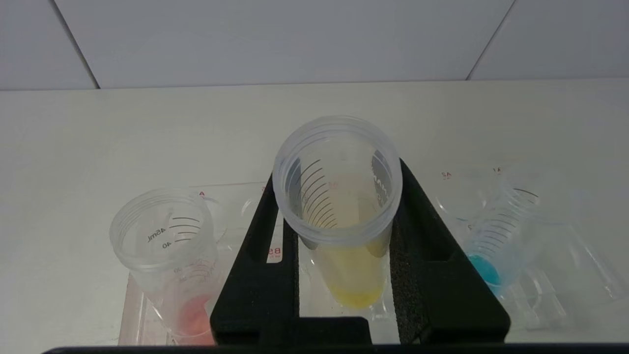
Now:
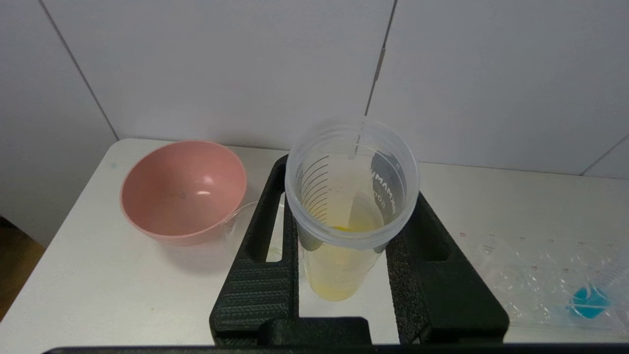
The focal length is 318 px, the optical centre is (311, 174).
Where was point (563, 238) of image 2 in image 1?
[484, 186]
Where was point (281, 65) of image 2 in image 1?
out of view
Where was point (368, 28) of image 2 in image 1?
out of view
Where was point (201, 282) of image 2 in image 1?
out of view
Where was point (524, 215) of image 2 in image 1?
[423, 155]
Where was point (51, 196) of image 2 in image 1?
out of view
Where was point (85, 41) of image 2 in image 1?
out of view
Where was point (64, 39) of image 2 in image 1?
out of view
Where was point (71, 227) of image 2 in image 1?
out of view
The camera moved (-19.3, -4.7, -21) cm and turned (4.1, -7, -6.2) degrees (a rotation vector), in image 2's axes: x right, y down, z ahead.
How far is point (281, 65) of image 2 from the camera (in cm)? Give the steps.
Same point in image 1: out of view, so can't triangulate
Depth ≈ 40.8 cm
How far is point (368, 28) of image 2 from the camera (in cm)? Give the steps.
Same point in image 1: out of view, so can't triangulate
Depth ≈ 36.3 cm
